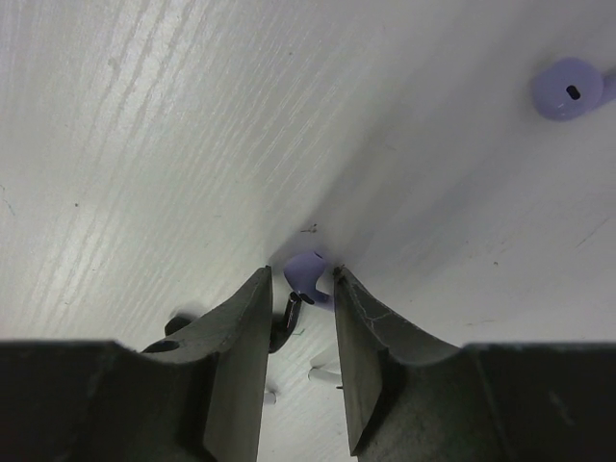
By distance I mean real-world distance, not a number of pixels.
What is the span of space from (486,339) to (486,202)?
6.9cm

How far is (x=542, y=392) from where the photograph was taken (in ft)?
0.104

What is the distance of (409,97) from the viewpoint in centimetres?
11.1

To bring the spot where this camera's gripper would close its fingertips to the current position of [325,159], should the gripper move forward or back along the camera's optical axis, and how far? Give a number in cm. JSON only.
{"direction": "back", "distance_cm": 2.5}

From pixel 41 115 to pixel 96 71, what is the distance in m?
0.028

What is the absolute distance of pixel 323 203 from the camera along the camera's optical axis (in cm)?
13.3

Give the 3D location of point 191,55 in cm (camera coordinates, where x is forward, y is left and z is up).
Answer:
(11.0, 3.5, 5.2)

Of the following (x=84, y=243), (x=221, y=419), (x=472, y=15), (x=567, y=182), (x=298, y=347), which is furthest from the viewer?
(x=298, y=347)

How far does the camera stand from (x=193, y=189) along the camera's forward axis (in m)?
0.135

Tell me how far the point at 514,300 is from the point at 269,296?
99mm

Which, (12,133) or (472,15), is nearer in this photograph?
(472,15)

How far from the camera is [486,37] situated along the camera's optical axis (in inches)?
3.97

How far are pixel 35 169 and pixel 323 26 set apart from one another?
115 mm

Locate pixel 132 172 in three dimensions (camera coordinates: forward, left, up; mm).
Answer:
(134, 63, 21)

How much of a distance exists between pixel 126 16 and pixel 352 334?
107 millimetres

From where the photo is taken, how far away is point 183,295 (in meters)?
0.165

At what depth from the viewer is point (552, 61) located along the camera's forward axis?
0.102 m

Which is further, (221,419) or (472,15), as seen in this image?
(472,15)

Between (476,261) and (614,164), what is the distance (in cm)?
5.2

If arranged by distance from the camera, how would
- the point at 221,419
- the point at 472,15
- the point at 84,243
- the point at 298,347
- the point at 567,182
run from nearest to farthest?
the point at 221,419, the point at 472,15, the point at 567,182, the point at 84,243, the point at 298,347

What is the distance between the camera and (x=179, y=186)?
0.135 metres

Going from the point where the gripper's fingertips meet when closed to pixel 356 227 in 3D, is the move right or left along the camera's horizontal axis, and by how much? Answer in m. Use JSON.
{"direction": "right", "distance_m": 0.020}

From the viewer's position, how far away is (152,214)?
143mm

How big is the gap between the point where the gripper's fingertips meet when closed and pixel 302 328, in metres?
0.033

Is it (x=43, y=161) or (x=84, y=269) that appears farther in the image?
(x=84, y=269)

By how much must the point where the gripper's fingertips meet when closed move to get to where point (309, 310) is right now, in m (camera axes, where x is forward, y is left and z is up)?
(0.012, -0.002, -0.017)

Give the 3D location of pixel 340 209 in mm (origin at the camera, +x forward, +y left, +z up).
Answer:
(134, -11, 8)
